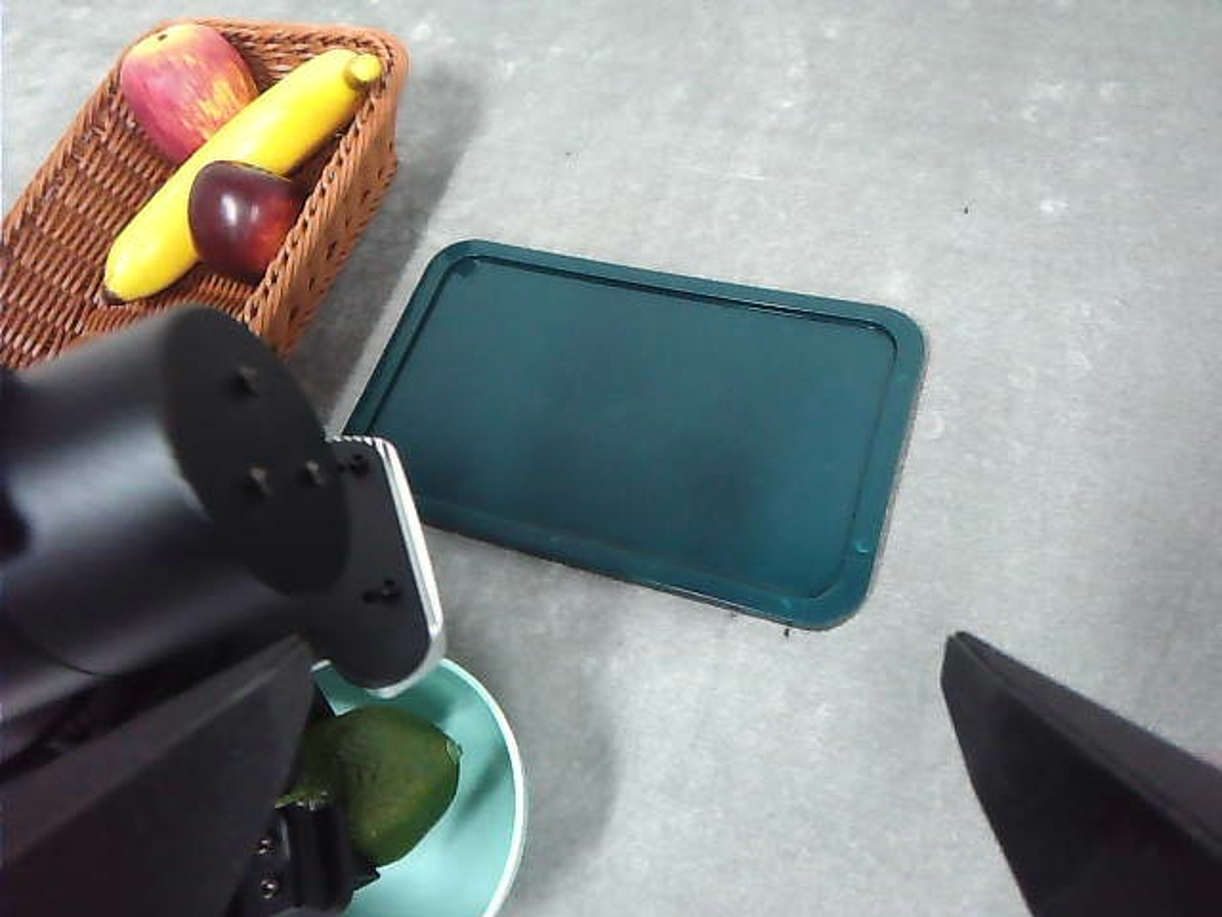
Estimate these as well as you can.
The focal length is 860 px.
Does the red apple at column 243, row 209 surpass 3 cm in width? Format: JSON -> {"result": true}
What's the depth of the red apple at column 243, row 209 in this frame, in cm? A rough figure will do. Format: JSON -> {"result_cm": 44}
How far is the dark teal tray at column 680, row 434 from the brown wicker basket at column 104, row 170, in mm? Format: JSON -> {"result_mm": 380}
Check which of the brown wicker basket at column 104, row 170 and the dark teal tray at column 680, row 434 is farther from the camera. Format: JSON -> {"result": "brown wicker basket"}
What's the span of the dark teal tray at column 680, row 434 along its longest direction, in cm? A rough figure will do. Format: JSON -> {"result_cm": 27}
